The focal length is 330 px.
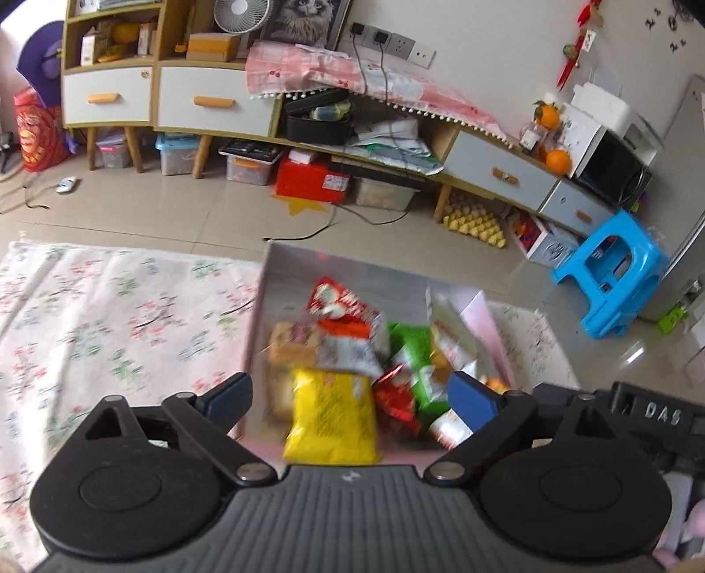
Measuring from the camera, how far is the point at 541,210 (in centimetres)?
110.2

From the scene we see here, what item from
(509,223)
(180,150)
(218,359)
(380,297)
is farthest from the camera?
(509,223)

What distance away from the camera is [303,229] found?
934 mm

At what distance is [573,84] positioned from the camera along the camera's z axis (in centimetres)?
89.6

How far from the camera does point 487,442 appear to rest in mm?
69

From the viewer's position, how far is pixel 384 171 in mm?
977

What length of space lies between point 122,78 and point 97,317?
0.875 meters

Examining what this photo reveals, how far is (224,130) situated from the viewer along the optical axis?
2.687 ft

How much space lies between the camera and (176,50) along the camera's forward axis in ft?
2.119

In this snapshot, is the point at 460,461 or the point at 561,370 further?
the point at 561,370

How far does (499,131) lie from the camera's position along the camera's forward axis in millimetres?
880

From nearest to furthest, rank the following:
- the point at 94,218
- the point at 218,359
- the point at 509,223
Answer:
the point at 218,359, the point at 94,218, the point at 509,223

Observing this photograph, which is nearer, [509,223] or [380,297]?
[380,297]

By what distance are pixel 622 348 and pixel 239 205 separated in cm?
165.3

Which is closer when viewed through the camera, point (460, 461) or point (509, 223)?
point (460, 461)

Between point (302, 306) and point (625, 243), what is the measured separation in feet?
5.212

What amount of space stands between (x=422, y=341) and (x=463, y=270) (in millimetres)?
826

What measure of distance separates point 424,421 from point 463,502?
0.203 metres

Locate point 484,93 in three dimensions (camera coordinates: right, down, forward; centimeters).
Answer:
(51.4, -78.9, 99.7)

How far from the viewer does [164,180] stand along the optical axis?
0.910 metres

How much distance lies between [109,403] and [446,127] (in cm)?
108.6

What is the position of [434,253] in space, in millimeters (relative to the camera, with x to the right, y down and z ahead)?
(279, -152, 1047)

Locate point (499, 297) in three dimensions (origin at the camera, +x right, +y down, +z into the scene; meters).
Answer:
(0.492, -0.006, 1.005)
